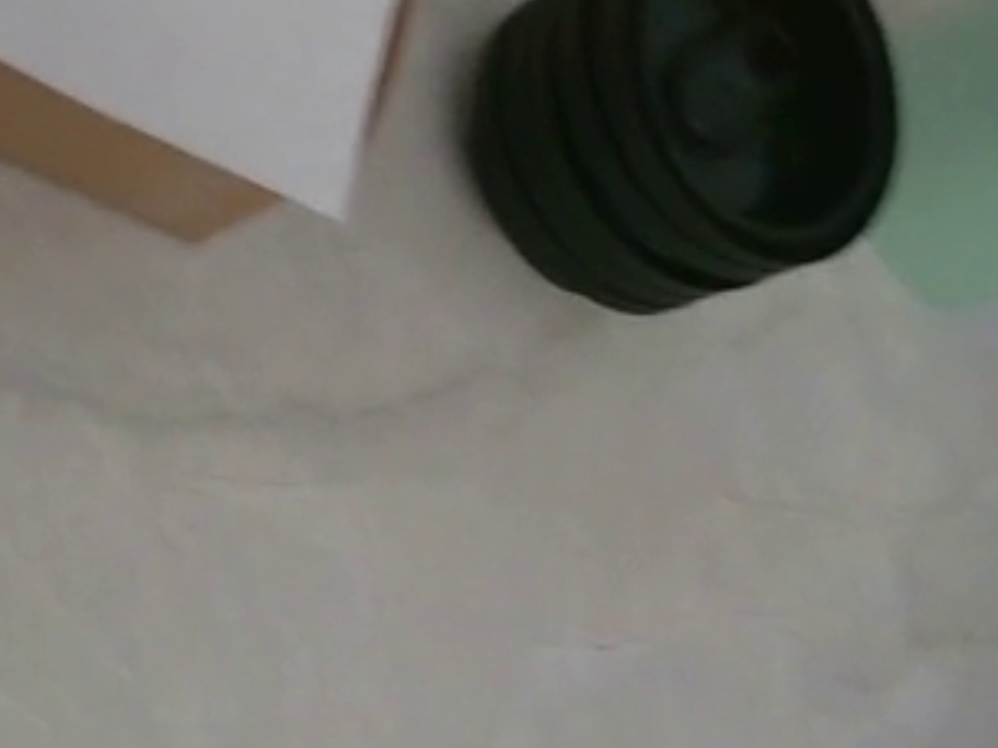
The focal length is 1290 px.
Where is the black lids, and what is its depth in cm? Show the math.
Pixel: (694, 100)
Edges: (510, 239), (868, 1)
Apparent size = √((868 − 510)² + (239 − 1)²) = 430 px
Physical size ≈ 10.4 cm
Depth = focal length × physical size ÷ apparent size = 1290 × 10.4 ÷ 430 = 31.2 cm
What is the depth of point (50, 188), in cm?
26.4
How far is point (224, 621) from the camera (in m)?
0.266
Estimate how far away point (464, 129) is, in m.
0.335
